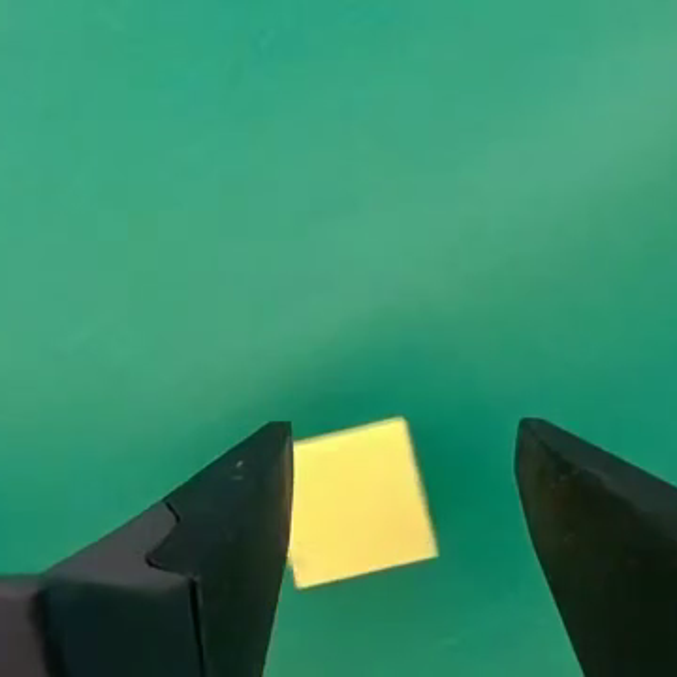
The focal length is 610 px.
What is the remaining forward travel for the fingers to reach the small yellow block in m? Leave out the unit. -> 0.014
vertical offset, wrist-cam image, gripper line to the small yellow block
Give it in m. Leave out the unit. Count down as positive. -> +0.024
How far must I translate sideways so my jaws align with the small yellow block in m? Leave out the unit. Positive means left. -> +0.006
